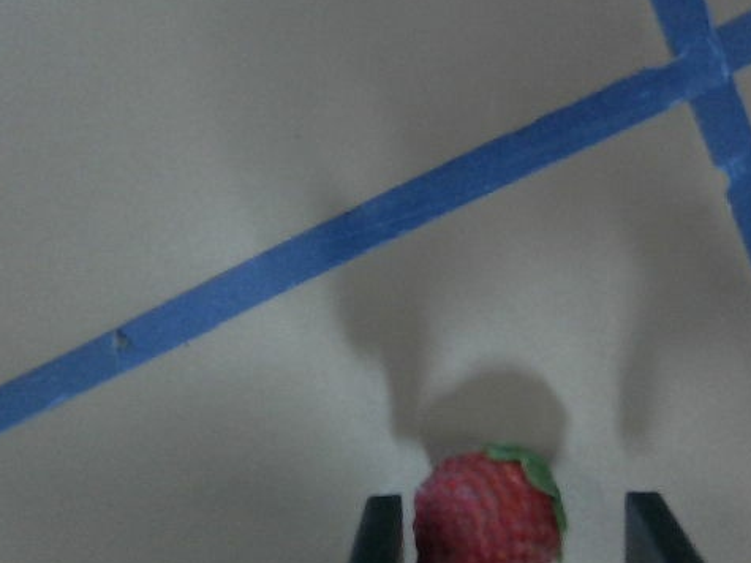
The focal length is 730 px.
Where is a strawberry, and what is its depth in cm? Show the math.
Position in the image: (489, 522)
Endpoints: (414, 534), (563, 530)
Apparent size = √((563 − 414)² + (534 − 530)²) = 149 px
True size ≈ 3.4 cm
Distance = focal length × true size ÷ apparent size = 730 × 3.4 ÷ 149 = 16.7 cm
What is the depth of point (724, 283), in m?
0.160
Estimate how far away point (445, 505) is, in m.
0.158
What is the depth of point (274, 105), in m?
0.149
